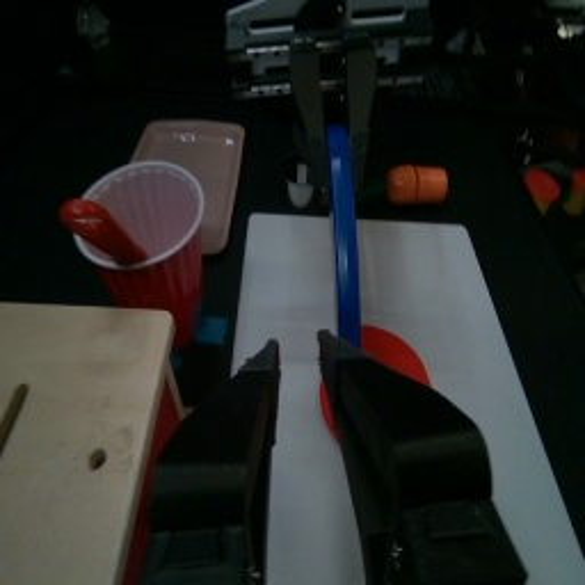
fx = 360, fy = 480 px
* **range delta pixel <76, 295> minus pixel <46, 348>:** 0.151 m
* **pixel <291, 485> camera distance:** 0.276 m
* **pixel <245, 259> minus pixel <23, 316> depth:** 0.176 m
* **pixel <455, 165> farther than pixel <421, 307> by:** 0.142 m
